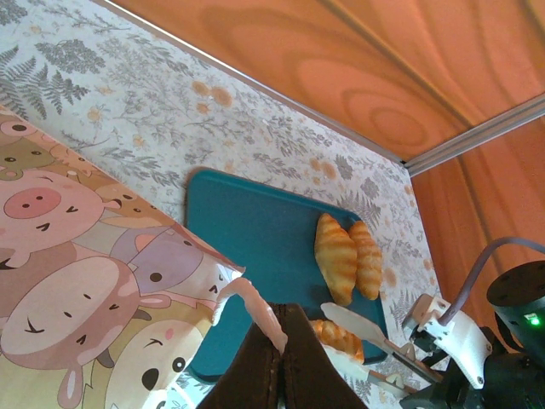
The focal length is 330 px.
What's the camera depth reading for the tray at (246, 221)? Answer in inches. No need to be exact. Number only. 19
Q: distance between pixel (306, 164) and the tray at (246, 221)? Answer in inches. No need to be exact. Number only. 8
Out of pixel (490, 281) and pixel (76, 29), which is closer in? pixel (76, 29)
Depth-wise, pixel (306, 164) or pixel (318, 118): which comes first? pixel (306, 164)
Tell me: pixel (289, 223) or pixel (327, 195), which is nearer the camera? pixel (289, 223)
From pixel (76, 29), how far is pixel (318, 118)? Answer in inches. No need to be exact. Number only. 19
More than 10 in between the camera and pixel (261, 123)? yep
